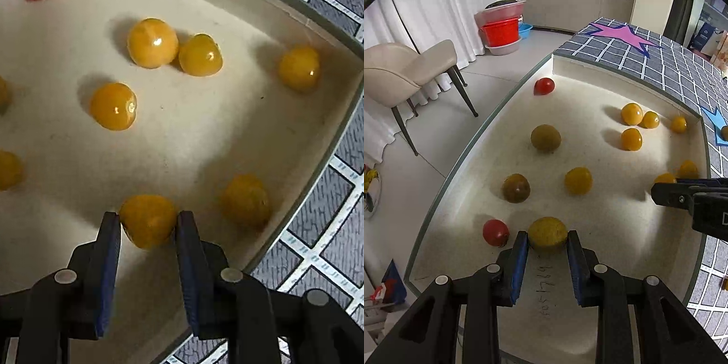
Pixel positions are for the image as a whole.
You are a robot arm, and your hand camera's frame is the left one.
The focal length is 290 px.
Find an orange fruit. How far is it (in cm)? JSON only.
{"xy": [146, 220], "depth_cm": 11.3}
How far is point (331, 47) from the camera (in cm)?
10.3
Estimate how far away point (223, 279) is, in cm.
7.4
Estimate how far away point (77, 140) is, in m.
0.145
